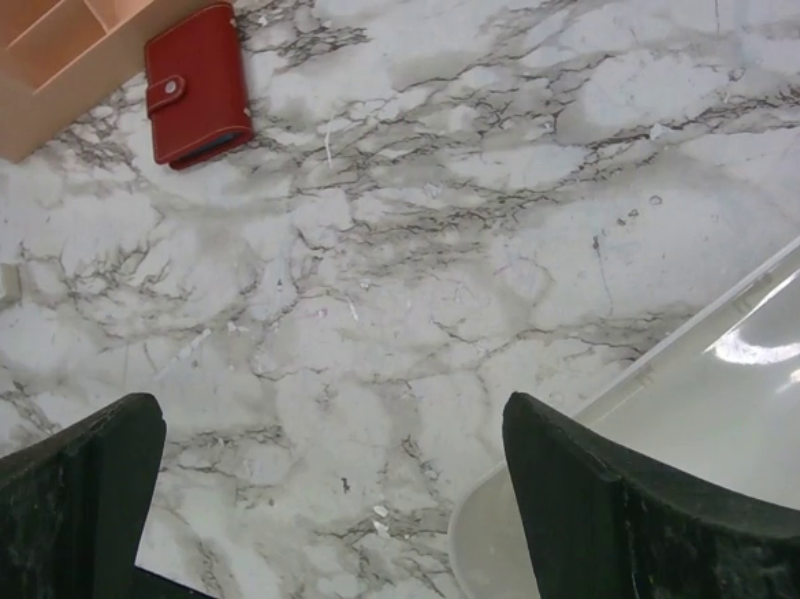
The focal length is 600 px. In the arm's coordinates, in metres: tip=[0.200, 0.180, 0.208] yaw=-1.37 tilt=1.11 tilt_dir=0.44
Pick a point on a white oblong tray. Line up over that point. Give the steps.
White oblong tray: pixel (771, 400)
Going straight down, the gripper lands at: (498, 425)
Offset right in the image ≈ 0.126 m
Offset up in the image ≈ 0.009 m
Image right, in the arm's axes = (cos(yaw), sin(yaw)) = (cos(-1.37), sin(-1.37)) = (0.199, -0.980)
Image up, in the arm's axes = (-sin(yaw), cos(yaw)) = (0.980, 0.199)
Move = offset right × image right + offset up × image up = 0.126 × (0.199, -0.980) + 0.009 × (0.980, 0.199) = (0.034, -0.122) m
Goal = tip + move = (0.200, 0.180) + (0.034, -0.122) = (0.234, 0.058) m
Distance to move = √(0.034² + (-0.122)²) = 0.127 m
Already lined up (within 0.02 m)? 0.127 ≥ 0.02, so no
